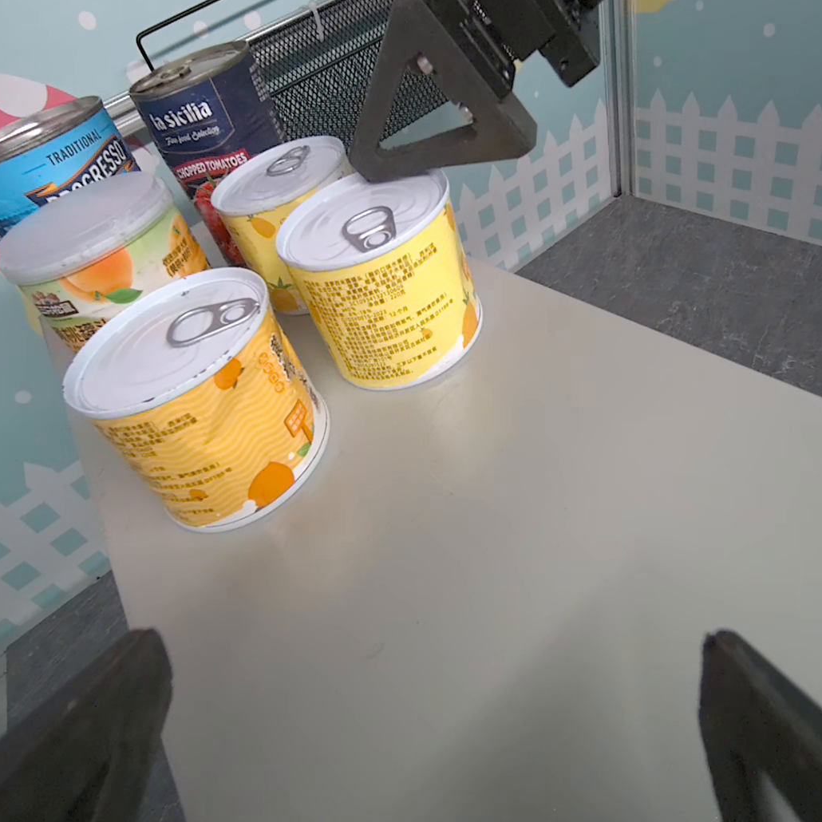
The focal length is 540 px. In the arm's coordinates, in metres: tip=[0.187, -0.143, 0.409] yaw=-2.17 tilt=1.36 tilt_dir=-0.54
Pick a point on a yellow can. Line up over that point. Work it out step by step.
Yellow can: pixel (186, 380)
Where the gripper would land: (486, 769)
Error right in the picture ~ -0.074 m
Error up in the picture ~ 0.086 m
Picture right, in the arm's axes = (cos(yaw), sin(yaw)) = (cos(-2.17), sin(-2.17)) = (-0.564, -0.826)
Picture up, in the arm's axes = (-sin(yaw), cos(yaw)) = (0.826, -0.564)
Move = error right * picture right + error up * picture up = -0.074 * (-0.564, -0.826) + 0.086 * (0.826, -0.564) = (0.113, 0.013) m
Goal = tip + move = (0.187, -0.143) + (0.113, 0.013) = (0.300, -0.130) m
Length of the move = sqrt(0.113**2 + 0.013**2) = 0.114 m
Lined up already (within 0.02 m)? 0.114 >= 0.02, so no
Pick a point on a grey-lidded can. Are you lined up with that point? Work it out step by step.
Grey-lidded can: pixel (58, 150)
Where the gripper would land: (486, 769)
Error right in the picture ~ -0.168 m
Error up in the picture ~ 0.223 m
Picture right, in the arm's axes = (cos(yaw), sin(yaw)) = (cos(-2.17), sin(-2.17)) = (-0.564, -0.826)
Picture up, in the arm's axes = (-sin(yaw), cos(yaw)) = (0.826, -0.564)
Move = error right * picture right + error up * picture up = -0.168 * (-0.564, -0.826) + 0.223 * (0.826, -0.564) = (0.279, 0.013) m
Goal = tip + move = (0.187, -0.143) + (0.279, 0.013) = (0.466, -0.130) m
Length of the move = sqrt(0.279**2 + 0.013**2) = 0.279 m
Lined up (within 0.02 m)? 0.279 >= 0.02, so no
